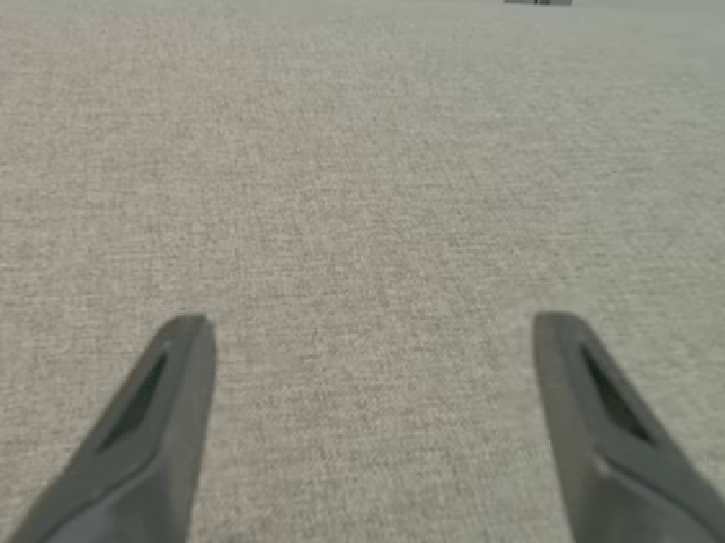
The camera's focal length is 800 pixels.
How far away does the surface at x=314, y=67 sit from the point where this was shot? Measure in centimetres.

27.6

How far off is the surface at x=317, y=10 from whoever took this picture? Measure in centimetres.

32.2

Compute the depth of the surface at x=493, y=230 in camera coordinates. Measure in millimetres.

206

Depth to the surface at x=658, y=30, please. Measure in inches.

13.5

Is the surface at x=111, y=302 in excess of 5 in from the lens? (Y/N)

Y

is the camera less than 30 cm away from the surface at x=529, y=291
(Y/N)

Y

